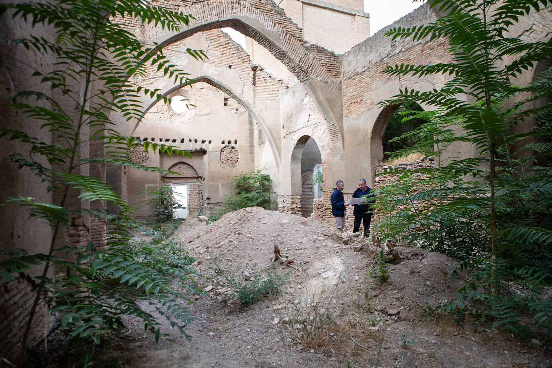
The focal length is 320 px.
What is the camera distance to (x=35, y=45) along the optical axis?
1.79 metres

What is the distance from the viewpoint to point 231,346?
2824 mm

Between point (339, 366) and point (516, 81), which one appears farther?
point (516, 81)

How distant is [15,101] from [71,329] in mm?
1604

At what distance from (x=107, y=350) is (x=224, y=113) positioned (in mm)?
13291

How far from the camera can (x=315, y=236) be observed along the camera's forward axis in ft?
17.1

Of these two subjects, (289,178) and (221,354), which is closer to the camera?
(221,354)

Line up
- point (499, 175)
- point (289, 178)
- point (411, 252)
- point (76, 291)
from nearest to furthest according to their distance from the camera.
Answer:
1. point (76, 291)
2. point (499, 175)
3. point (411, 252)
4. point (289, 178)

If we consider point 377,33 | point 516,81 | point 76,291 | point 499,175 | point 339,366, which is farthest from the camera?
point 377,33

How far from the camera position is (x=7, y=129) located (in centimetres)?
168

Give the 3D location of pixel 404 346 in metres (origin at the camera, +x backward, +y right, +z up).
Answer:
(-2.68, 1.08, -1.37)

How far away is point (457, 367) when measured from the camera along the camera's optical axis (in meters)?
2.40

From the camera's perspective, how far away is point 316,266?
166 inches

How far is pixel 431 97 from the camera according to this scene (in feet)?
9.43

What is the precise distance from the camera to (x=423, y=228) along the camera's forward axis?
13.1ft

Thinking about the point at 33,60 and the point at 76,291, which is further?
the point at 33,60

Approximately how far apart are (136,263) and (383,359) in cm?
203

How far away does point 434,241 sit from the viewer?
3.99 m

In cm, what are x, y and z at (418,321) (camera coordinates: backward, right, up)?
(-310, 139, -134)

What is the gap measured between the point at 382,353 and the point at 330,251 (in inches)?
77.6

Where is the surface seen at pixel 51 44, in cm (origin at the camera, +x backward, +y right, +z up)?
(-187, -132, 82)

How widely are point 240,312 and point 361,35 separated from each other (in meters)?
20.1

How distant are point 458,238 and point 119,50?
3933 millimetres
